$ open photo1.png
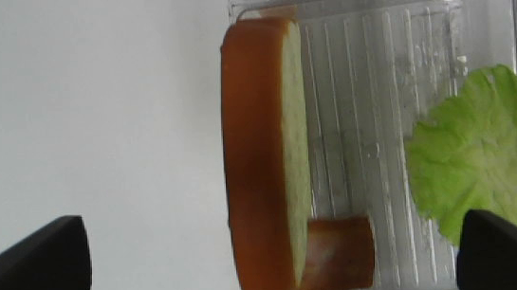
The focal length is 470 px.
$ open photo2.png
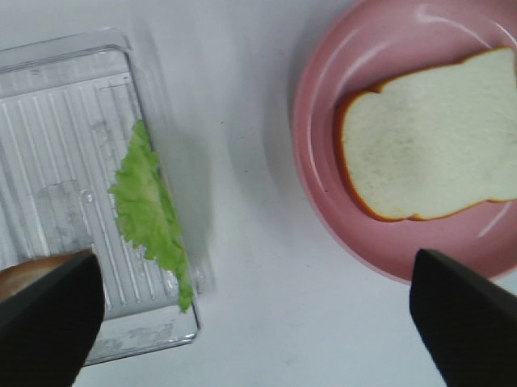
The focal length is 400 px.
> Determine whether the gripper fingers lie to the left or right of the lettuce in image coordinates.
right
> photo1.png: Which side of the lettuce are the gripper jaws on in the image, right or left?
left
